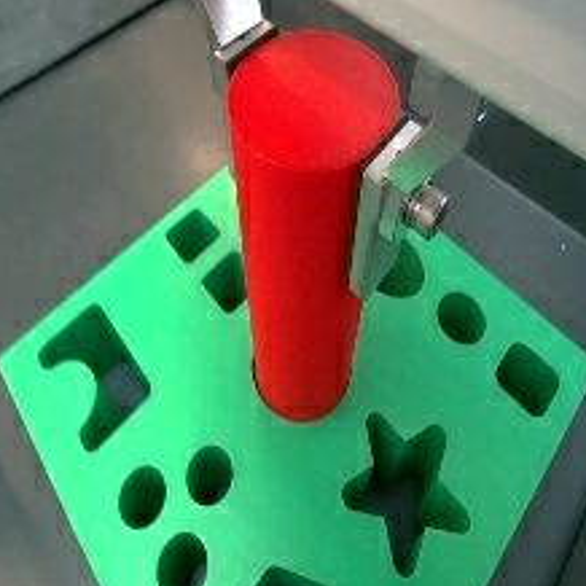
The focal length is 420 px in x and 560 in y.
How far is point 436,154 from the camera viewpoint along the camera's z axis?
10.3cm

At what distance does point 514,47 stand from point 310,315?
9.3cm

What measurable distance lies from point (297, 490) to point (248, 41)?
14.3 cm

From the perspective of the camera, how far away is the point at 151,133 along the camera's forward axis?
1.246 ft

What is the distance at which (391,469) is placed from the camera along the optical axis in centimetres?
22.5

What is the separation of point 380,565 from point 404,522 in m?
0.058

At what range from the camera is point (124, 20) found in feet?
1.530

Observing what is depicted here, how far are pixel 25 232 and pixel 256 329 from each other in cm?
25.7

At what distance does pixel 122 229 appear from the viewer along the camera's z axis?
32.8 cm

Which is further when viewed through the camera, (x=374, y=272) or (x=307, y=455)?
(x=307, y=455)

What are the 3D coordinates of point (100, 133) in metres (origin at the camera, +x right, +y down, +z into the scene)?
(-0.176, -0.110, 0.380)

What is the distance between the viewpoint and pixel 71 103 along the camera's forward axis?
40.1cm

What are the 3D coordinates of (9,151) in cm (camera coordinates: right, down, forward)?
(-25.6, -9.5, 37.1)

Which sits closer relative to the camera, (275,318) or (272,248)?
(272,248)

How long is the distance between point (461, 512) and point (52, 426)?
20.0 centimetres

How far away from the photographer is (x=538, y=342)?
0.227 metres

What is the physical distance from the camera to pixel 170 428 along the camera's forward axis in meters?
0.207

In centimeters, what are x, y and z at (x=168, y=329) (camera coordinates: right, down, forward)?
(-7.0, 1.5, 23.2)

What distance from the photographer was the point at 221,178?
285mm

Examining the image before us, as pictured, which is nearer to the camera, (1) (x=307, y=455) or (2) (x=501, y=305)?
(1) (x=307, y=455)

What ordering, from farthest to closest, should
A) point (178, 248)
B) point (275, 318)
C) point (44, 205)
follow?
point (44, 205)
point (178, 248)
point (275, 318)

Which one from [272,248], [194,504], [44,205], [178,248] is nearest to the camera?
[272,248]

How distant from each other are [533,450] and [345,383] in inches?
3.65
